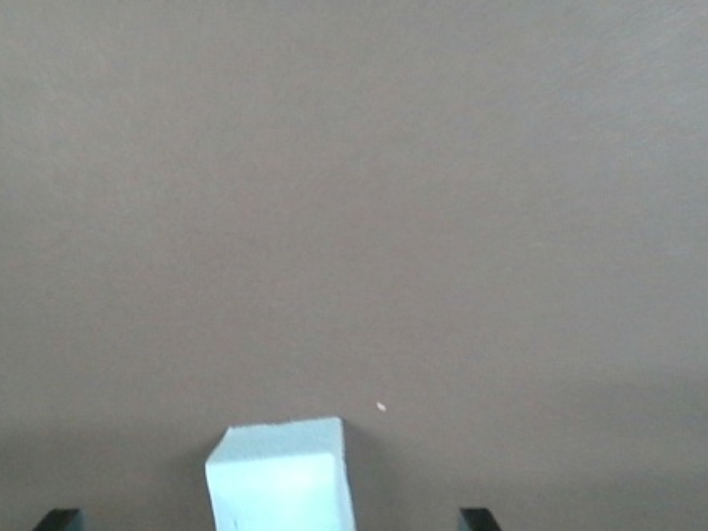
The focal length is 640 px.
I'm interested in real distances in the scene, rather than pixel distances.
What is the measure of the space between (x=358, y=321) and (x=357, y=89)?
0.382ft

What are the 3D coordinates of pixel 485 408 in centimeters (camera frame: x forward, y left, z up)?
(33.1, -6.7, -7.4)

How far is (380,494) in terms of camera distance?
33.2 cm

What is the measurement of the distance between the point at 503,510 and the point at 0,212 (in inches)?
12.11

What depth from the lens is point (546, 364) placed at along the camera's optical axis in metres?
0.331

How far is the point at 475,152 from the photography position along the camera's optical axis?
32.7 centimetres

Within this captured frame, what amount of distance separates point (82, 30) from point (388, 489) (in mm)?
285

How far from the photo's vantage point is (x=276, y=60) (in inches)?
12.70

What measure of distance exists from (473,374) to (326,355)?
0.251 feet

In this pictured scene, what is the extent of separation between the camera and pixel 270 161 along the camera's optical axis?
32.4 cm

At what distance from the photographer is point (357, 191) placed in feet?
1.069

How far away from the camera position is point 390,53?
1.063ft

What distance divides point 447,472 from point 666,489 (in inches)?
4.44

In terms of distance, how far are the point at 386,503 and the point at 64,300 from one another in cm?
20.2

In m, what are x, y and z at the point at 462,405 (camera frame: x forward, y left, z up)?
(0.331, -0.056, -0.073)

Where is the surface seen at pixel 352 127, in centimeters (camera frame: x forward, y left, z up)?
(32.5, 0.1, 6.9)

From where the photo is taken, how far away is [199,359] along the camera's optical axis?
32.7 cm

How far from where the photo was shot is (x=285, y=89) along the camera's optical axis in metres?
0.323
